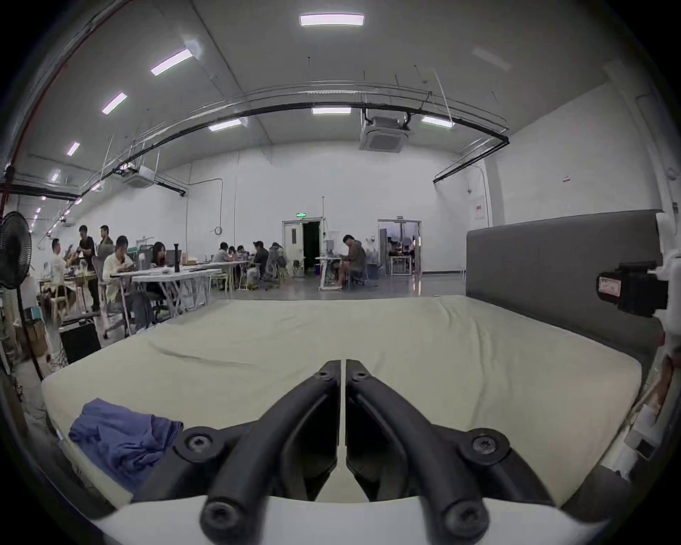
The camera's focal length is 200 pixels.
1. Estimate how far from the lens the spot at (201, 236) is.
681.4 cm or so.
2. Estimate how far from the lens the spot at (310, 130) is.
596.0 cm or so.
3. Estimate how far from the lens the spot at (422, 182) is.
697.7 cm or so.
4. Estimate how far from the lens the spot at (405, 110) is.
293.9 cm or so.
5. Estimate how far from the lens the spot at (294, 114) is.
495.4 cm or so.
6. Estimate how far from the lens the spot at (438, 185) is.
700.1 cm or so.
